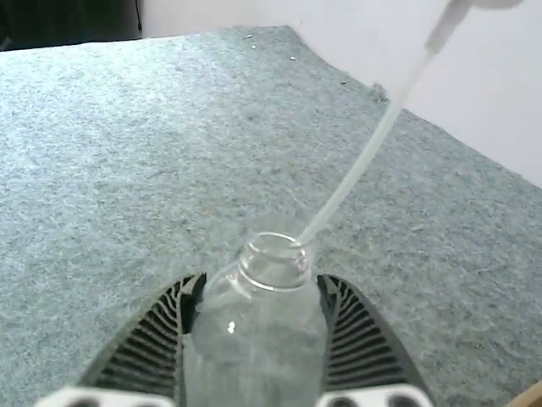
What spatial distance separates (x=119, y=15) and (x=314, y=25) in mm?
668

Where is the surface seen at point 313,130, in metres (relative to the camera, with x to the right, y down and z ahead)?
(0.035, -0.074, 0.382)

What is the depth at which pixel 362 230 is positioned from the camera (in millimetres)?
298

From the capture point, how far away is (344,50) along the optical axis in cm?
52.9

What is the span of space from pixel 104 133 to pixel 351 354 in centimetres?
31.4

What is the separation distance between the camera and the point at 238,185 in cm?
31.4

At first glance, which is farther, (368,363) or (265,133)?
(265,133)

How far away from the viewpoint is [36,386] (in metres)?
0.193

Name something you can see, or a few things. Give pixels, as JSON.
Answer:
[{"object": "clear bottle", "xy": [271, 271]}]

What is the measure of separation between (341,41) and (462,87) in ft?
0.627

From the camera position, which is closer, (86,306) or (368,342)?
(368,342)

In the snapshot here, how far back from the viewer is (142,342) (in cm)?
9.2

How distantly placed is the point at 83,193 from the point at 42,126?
0.096 m

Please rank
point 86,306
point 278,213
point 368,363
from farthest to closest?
1. point 278,213
2. point 86,306
3. point 368,363

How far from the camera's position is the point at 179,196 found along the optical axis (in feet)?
0.976

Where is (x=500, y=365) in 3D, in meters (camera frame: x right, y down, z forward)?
(0.136, 0.099, 0.236)

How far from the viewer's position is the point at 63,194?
11.13 inches

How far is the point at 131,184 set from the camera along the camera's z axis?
0.981ft
